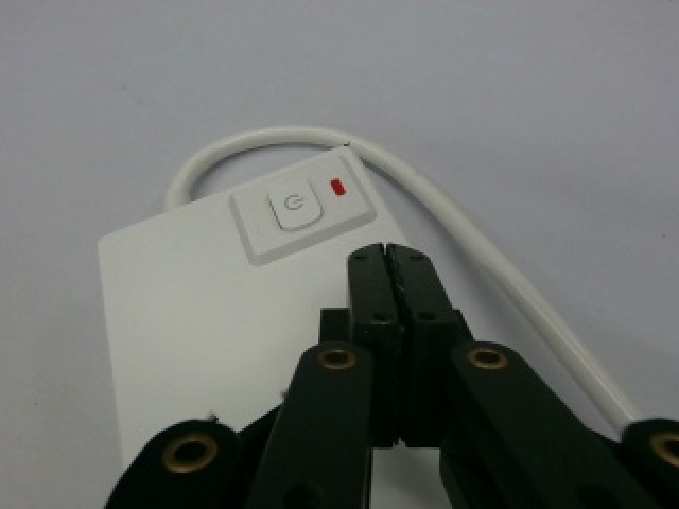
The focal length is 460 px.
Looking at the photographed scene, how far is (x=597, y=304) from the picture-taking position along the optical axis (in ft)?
0.45

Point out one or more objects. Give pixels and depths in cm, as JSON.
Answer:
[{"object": "small red indicator", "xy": [338, 187], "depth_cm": 13.7}, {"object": "power button", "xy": [293, 208], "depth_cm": 13.4}]

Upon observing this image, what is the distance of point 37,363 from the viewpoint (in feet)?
0.48

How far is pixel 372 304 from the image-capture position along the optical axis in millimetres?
82

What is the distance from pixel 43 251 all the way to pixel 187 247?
0.07m

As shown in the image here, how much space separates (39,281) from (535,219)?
175 mm

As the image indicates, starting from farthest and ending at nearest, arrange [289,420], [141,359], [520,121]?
[520,121] → [141,359] → [289,420]

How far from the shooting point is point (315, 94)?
7.98 inches

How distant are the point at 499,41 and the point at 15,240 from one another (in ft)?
0.72

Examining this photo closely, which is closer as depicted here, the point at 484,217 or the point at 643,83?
the point at 484,217

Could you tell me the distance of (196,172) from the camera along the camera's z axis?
17.6cm

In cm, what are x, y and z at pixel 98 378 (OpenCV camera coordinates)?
(-7.4, 3.8, 14.1)

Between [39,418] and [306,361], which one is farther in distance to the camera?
[39,418]

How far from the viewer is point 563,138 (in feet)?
0.56

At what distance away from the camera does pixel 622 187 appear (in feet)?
0.52

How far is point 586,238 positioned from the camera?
14.8cm

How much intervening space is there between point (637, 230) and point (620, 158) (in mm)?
32

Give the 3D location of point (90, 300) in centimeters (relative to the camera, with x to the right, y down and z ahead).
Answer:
(-8.5, 1.6, 15.7)
